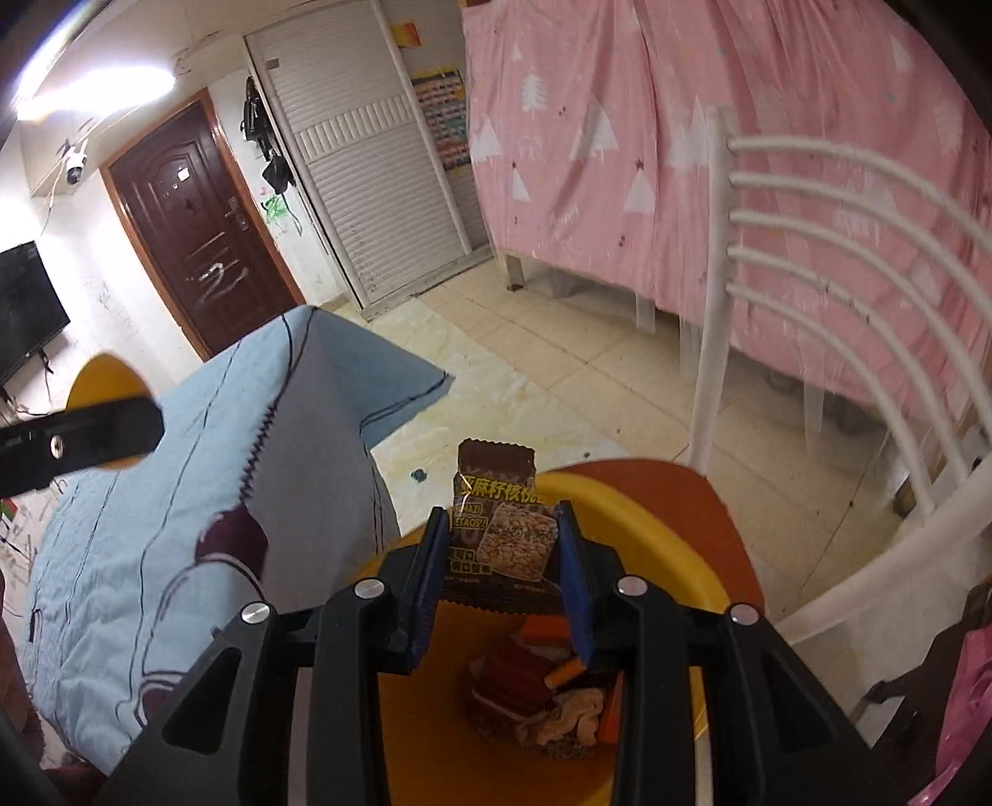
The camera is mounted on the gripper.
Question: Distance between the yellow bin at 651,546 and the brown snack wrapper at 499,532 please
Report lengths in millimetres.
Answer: ~126mm

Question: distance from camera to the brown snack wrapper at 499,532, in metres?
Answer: Around 0.111m.

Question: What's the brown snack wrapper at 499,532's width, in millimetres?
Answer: That'd be about 32mm.

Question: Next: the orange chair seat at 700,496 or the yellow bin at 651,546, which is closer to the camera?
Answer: It looks like the yellow bin is nearer.

